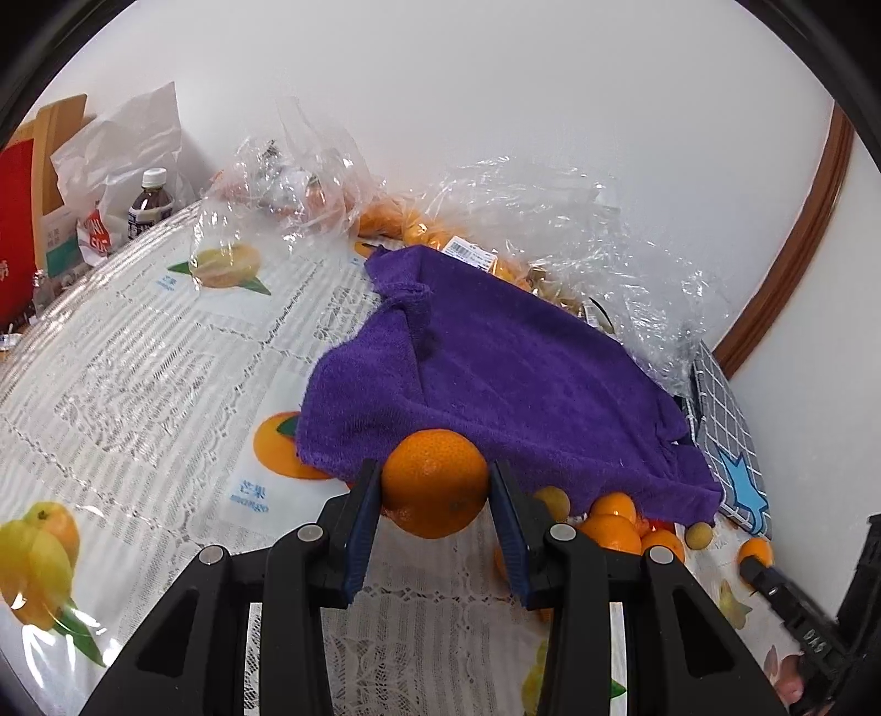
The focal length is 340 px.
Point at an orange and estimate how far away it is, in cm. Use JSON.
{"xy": [434, 482], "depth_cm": 10.6}
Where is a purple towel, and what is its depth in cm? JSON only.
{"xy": [495, 375], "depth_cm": 25.7}
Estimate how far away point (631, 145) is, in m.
0.350
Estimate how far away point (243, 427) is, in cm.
14.2
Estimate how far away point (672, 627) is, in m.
0.041
